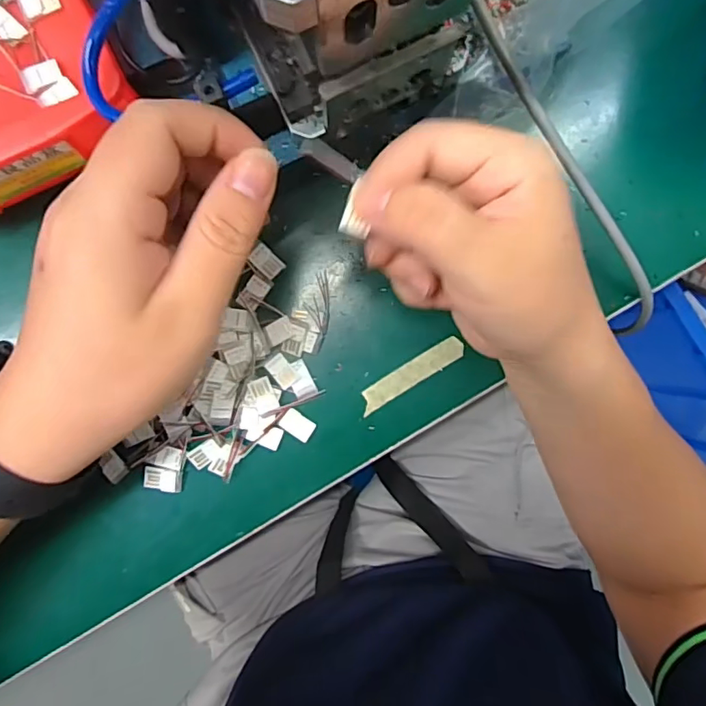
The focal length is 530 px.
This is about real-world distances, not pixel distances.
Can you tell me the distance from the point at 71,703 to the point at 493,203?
1.242 m

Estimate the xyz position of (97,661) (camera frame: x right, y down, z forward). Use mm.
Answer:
(-511, 618, 1055)

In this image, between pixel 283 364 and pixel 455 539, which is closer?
pixel 283 364

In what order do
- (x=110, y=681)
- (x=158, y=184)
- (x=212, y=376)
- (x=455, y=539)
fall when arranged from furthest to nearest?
(x=110, y=681)
(x=455, y=539)
(x=212, y=376)
(x=158, y=184)

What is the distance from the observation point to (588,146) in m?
0.287

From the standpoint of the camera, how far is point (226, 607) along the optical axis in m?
0.487

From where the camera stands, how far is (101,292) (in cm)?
16.8

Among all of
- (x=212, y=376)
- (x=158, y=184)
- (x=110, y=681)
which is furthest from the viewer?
(x=110, y=681)

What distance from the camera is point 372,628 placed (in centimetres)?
38.7

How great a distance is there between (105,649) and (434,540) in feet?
3.084

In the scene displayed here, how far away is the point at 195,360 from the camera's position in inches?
7.80

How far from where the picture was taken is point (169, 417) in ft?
0.891

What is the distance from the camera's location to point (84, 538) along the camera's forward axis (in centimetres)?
28.3

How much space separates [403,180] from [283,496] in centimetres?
17.8

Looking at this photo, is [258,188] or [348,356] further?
[348,356]

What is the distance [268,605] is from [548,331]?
1.318 ft

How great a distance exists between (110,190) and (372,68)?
0.371 feet

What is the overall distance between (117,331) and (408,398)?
16.1 cm

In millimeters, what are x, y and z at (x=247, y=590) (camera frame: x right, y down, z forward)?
(-99, 221, 492)

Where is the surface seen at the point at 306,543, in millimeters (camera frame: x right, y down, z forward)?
(-45, 183, 506)

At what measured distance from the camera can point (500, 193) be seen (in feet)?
0.656

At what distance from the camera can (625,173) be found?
28.8cm

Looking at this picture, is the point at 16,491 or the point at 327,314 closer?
the point at 16,491
